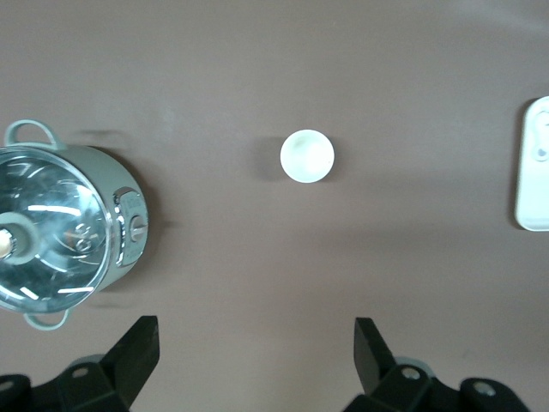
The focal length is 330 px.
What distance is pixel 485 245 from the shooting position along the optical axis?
57.8 cm

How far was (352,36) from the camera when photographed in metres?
0.531

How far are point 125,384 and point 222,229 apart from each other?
0.472m

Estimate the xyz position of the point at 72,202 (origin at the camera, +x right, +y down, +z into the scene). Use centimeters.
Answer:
(-32.8, -1.1, 52.8)

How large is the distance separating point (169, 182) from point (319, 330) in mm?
381

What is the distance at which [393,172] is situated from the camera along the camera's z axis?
0.564 meters

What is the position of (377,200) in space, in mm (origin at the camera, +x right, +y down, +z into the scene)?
(173, -16, 572)

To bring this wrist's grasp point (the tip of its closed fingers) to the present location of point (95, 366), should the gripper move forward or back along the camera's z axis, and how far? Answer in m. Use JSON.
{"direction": "back", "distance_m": 0.055}

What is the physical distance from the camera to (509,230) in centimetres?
57.2

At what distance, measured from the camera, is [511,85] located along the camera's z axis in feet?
1.753

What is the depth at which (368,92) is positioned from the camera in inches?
21.41

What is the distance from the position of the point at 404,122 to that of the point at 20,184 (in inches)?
23.86

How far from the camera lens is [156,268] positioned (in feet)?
1.985

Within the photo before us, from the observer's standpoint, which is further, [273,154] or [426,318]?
[426,318]

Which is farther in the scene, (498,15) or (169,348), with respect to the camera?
(169,348)

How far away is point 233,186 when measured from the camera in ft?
1.891

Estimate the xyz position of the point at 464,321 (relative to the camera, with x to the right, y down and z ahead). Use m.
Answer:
(0.341, 0.204, 0.601)

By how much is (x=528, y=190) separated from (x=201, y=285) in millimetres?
591

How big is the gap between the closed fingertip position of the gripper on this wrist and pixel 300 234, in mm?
425

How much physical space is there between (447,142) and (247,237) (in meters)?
0.375

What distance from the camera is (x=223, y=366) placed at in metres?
0.632

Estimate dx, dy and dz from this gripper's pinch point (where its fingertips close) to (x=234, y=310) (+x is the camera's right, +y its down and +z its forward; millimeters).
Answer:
(-68, 123, 448)

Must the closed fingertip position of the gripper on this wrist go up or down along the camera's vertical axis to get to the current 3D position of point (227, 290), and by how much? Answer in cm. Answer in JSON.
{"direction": "down", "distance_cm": 8.5}

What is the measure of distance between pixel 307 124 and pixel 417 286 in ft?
1.137

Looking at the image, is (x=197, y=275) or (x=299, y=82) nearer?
(x=299, y=82)
